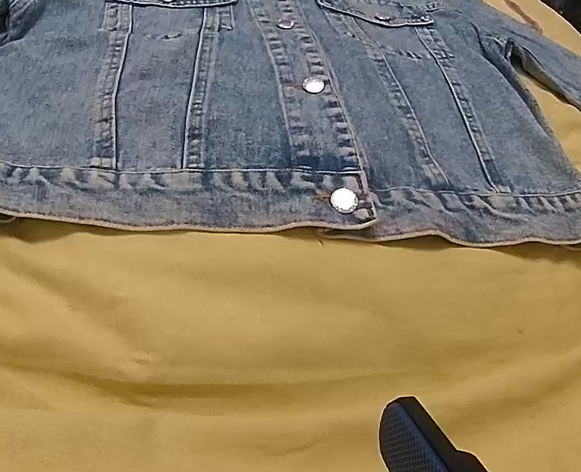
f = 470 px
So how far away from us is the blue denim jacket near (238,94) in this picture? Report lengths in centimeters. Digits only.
31.8
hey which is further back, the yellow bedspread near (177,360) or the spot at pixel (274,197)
spot at pixel (274,197)
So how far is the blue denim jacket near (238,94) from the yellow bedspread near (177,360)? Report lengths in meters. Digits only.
0.192
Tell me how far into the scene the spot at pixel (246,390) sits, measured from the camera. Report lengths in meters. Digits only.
0.212
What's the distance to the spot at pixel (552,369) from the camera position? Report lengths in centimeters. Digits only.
25.1
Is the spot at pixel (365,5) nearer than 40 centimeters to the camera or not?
No
